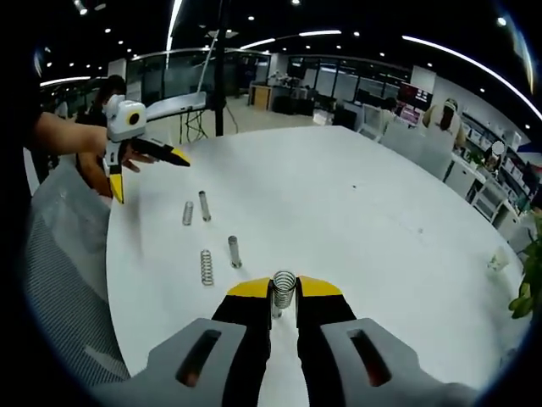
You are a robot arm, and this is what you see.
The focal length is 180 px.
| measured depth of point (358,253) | 11.2 inches |
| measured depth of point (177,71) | 135.8 inches |
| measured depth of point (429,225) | 14.4 inches |
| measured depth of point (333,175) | 19.8 inches |
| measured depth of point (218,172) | 17.6 inches |
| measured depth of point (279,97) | 175.5 inches |
